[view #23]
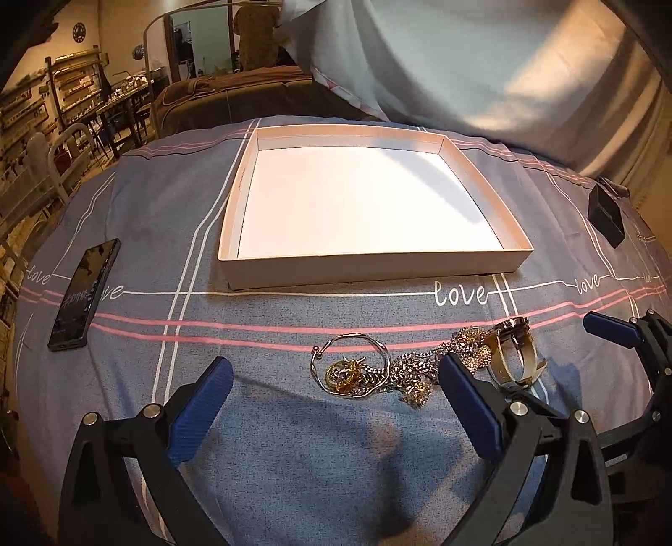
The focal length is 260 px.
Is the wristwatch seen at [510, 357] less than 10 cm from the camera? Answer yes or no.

No.

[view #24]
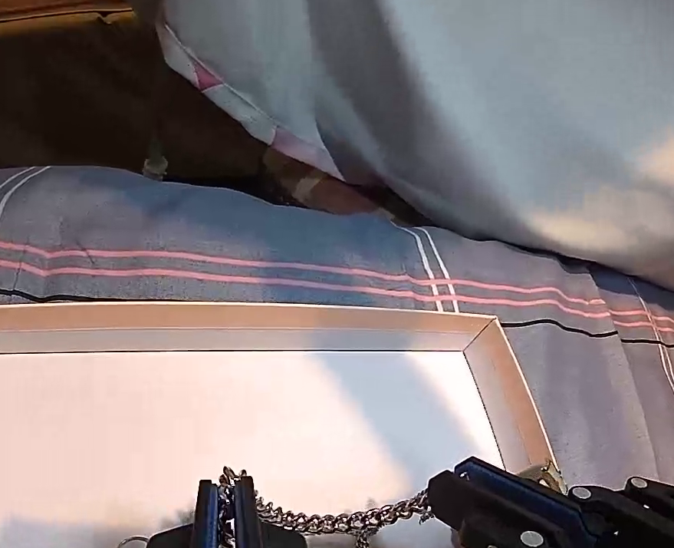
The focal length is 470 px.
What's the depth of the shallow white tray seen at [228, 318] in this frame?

22.5 cm.

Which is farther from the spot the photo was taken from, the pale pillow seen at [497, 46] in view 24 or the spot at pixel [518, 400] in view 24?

The pale pillow seen at [497, 46] in view 24.

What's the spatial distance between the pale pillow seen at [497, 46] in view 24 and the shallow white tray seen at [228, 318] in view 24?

28.0 cm.

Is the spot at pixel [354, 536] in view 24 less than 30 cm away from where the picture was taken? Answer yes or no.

Yes.

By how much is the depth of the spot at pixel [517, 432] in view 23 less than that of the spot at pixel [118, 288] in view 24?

19.4 cm.

